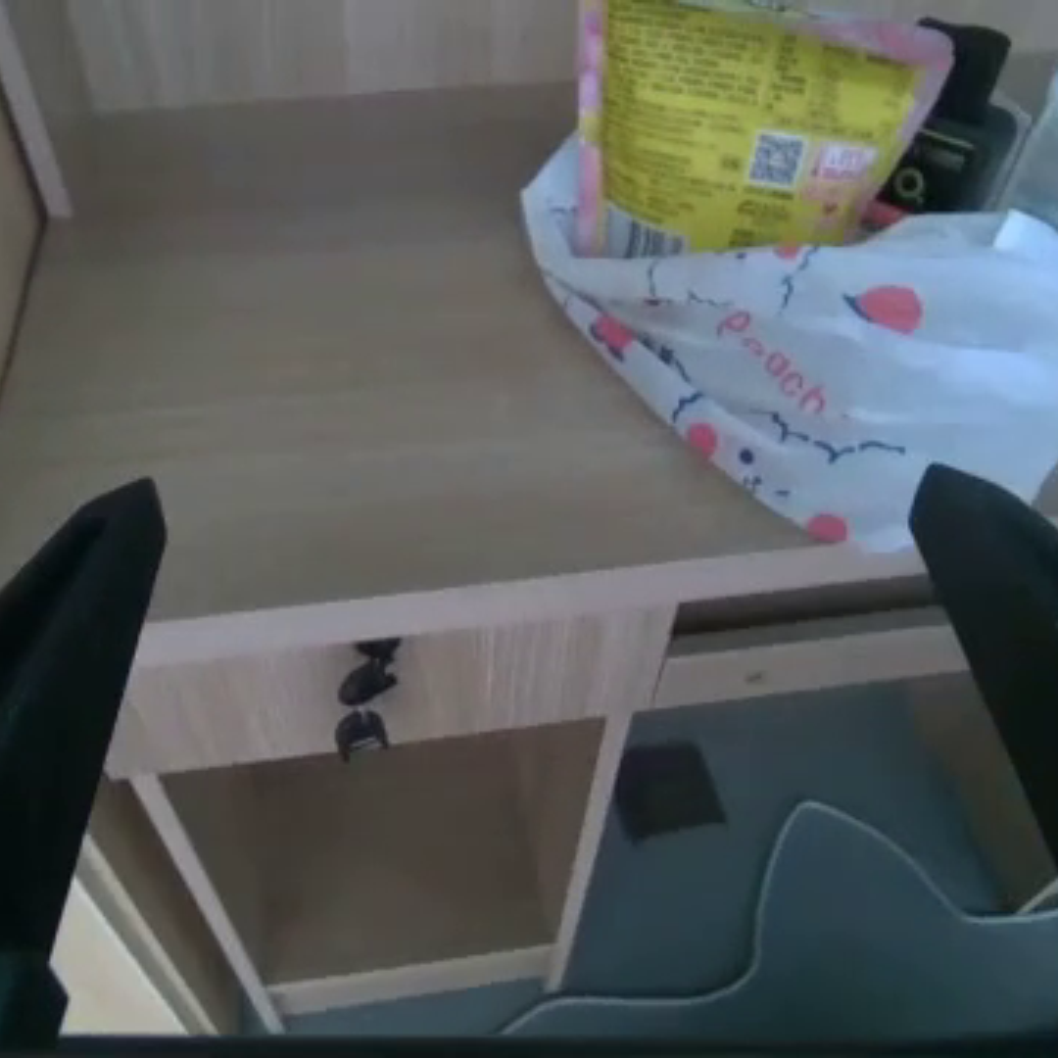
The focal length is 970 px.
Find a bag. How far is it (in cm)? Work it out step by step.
Location: (844, 365)
Edges: (806, 527), (852, 246)
Size in the image = √((852 − 806)² + (527 − 246)²) = 285 px
Actual size ≈ 11.5 cm
Depth = focal length × actual size / size in the image = 970 × 11.5 / 285 = 39.1 cm
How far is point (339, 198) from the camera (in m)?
0.579
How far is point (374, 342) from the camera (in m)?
0.495
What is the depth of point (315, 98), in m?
0.656
